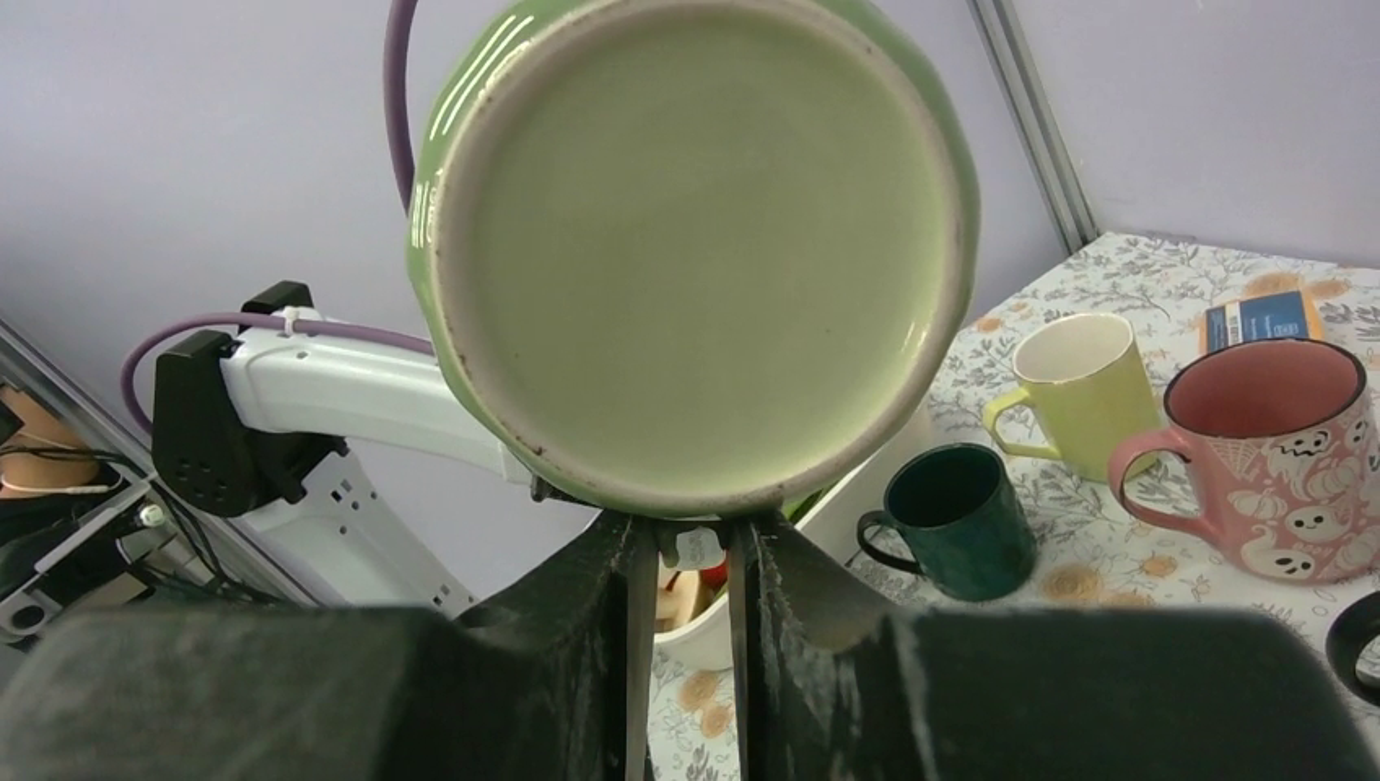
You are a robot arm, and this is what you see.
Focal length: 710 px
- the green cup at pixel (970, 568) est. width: 11.3 centimetres.
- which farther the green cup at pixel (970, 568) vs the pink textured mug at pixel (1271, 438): The green cup.
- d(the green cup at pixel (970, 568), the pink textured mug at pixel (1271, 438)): 19.8 centimetres.
